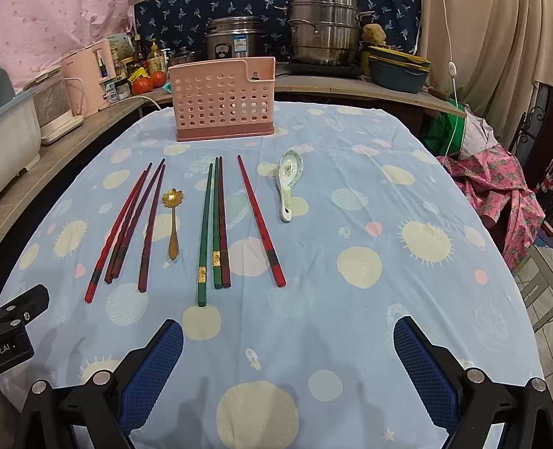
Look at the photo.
<question>Say the depth of the surface at column 183, row 382. I need it in inches.</question>
<answer>6.1 in</answer>
<question>Which is closest to the camera between the surface at column 107, row 351 and the surface at column 320, row 252?</question>
<answer>the surface at column 107, row 351</answer>
<question>Please compute the straight-line distance between the surface at column 344, row 144 and the surface at column 298, row 149. I need it in inches.</question>
<answer>3.5 in</answer>
<question>Checking: how far is the surface at column 344, row 144 from my camera right now? I need it in inches.</question>
<answer>17.1 in</answer>
<question>Length of the straight line joining the surface at column 320, row 252 and the surface at column 107, row 351? I need it in inches.</question>
<answer>8.6 in</answer>
<question>How far back from the lens is the surface at column 364, row 32? I need it in inches.</question>
<answer>32.3 in</answer>
